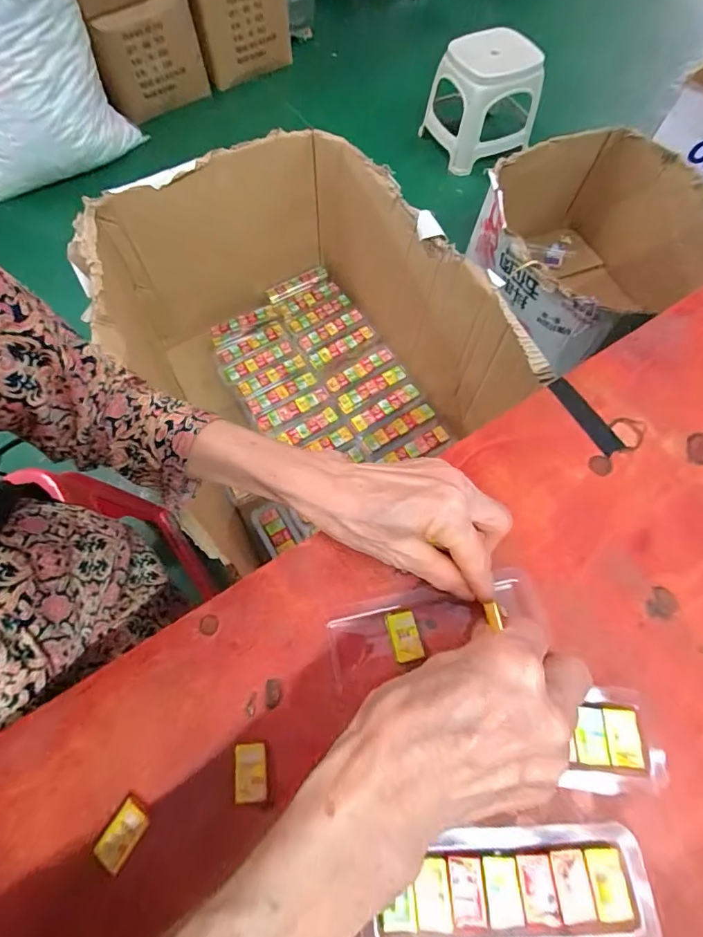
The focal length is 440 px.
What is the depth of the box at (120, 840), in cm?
23.4
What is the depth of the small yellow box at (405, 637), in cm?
27.1
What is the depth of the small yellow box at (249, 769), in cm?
24.4
